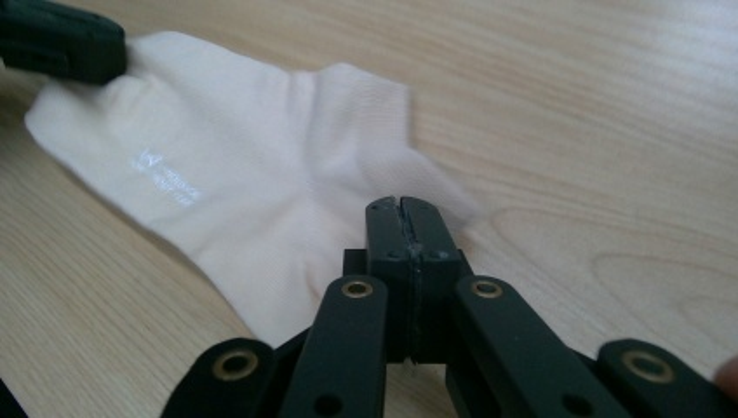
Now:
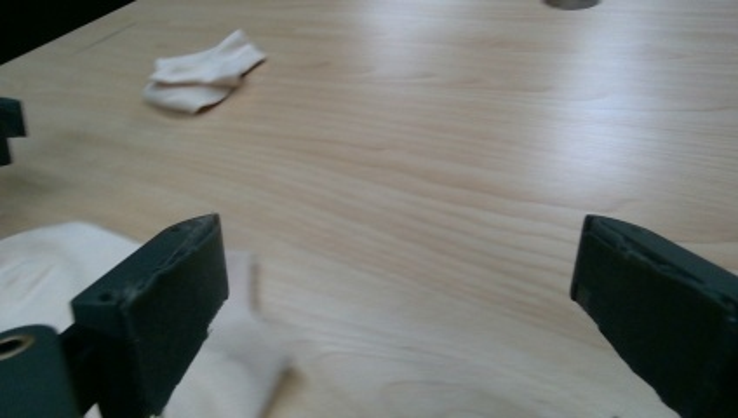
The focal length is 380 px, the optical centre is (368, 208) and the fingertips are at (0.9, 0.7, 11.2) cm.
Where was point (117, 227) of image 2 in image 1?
[215, 37]
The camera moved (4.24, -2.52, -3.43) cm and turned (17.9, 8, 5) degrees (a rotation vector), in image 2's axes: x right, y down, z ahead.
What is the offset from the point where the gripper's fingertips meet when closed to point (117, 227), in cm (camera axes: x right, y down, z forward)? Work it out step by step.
In image 1: (215, 37)
Lens distortion: small
With the camera's turn undone = (215, 37) rotated by (-17.9, -8, -5) degrees = (155, 175)
Parallax in y = 175 - 227 = -52 px
Pixels from centre = 175 - 208 = -33 px
Depth = (focal length · move down - pixels from centre · move ahead) / parallax = (380 · (-2.52) - (-33) · (-3.43)) / (-52) = (-957.6 - 113.19) / (-52) = -1070.79 / (-52) = 20.6 cm
Right of the camera = (x - centre x) · depth / focal length = (117 - 368) · 20.6 / 380 = -13.6 cm
Down from the camera = (y - centre y) · depth / focal length = (227 - 208) · 20.6 / 380 = 1.0 cm
From the fingertips = (right, down, depth) - fingertips = (-13.6, 1.0, 20.6) - (0.9, 0.7, 11.2) = (-14.5, 0.3, 9.4) cm
Would the fingertips close on that exact spot? no
